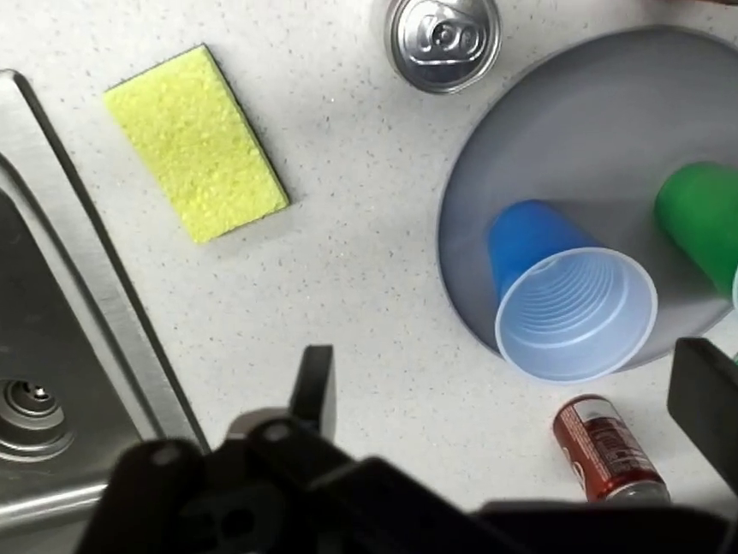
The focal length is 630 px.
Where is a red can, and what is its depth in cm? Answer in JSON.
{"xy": [608, 449], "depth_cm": 49.6}
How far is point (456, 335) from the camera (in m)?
0.500
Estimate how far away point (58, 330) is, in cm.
53.2
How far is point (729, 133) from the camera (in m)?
0.436
